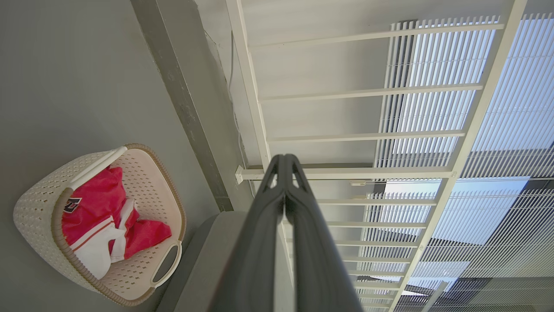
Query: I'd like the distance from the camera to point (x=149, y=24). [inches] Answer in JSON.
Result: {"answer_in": 22.4}
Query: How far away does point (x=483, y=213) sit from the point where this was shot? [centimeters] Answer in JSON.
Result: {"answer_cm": 118.6}
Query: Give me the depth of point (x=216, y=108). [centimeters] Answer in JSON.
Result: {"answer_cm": 86.4}
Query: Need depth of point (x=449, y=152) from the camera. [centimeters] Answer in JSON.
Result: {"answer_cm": 92.0}
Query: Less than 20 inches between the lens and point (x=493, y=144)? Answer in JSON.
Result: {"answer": false}
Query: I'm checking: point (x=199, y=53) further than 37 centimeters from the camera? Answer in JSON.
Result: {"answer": true}
